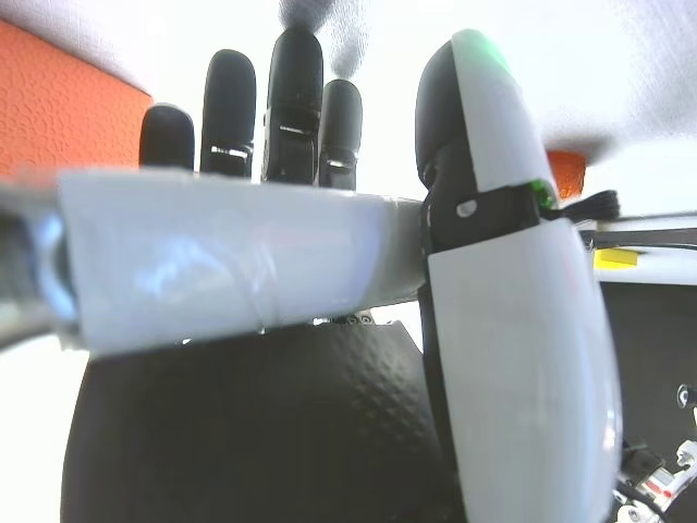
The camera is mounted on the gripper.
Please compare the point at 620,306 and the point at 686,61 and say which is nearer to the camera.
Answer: the point at 686,61
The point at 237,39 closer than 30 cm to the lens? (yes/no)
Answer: yes
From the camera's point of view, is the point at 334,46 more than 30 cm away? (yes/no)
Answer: no
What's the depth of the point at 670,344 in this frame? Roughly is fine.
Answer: 51 cm
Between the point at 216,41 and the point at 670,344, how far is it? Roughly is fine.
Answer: 70 cm
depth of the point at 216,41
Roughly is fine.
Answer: 13 cm
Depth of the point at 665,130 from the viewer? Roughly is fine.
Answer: 14 cm
